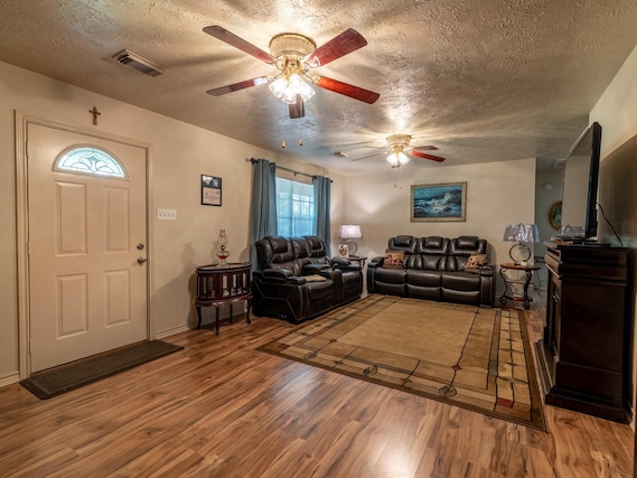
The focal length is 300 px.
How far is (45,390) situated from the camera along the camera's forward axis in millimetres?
2320

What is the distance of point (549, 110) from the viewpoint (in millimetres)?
2903

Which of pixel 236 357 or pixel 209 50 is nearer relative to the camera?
pixel 209 50

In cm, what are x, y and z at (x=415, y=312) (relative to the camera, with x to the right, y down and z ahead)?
(139, 105, 422)

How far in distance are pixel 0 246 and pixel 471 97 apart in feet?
13.3

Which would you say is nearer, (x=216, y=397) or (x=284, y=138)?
(x=216, y=397)

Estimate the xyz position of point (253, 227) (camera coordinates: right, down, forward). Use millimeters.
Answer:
(-945, -165, 4481)

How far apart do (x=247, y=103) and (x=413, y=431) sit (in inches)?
118

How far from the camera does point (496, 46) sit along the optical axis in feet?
6.32

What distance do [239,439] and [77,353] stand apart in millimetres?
2012

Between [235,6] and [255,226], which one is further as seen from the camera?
[255,226]

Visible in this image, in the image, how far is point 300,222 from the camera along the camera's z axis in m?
5.59

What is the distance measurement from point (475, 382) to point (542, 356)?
836 millimetres

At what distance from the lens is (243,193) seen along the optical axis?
173 inches

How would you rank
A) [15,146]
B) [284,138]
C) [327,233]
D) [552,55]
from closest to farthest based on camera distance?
[552,55], [15,146], [284,138], [327,233]

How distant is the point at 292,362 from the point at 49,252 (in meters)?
2.28

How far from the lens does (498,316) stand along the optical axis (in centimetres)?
407

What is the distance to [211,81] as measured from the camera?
255 centimetres

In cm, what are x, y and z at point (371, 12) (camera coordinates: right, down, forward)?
(30, -127, 168)

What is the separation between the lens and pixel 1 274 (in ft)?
7.93

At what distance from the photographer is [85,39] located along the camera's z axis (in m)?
2.03

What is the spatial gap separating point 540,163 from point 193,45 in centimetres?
576

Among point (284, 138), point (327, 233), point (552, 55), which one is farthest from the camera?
point (327, 233)
